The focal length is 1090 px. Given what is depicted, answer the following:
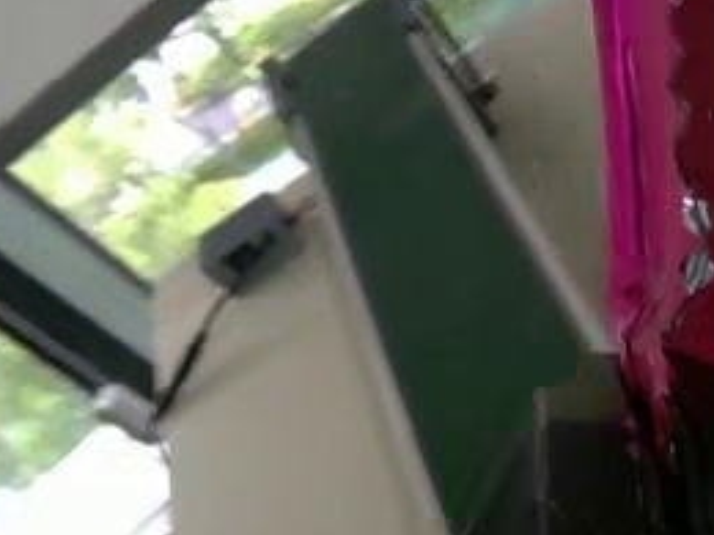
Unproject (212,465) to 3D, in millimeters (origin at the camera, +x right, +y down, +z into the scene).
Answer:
(-82, 116, 650)

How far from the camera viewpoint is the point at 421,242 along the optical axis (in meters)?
0.501

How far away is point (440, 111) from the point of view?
0.562 meters

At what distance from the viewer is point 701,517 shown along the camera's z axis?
0.069m

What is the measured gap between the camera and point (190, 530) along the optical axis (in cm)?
63.2

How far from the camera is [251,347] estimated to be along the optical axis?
0.691m

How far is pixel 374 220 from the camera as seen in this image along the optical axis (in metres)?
0.543

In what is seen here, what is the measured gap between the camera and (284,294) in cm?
70.4

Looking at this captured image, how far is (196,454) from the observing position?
668 millimetres

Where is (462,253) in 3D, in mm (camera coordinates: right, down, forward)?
(47, -6, 473)

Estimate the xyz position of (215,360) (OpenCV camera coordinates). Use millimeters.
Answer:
(-87, 60, 711)

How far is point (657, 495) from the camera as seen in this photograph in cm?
7.6
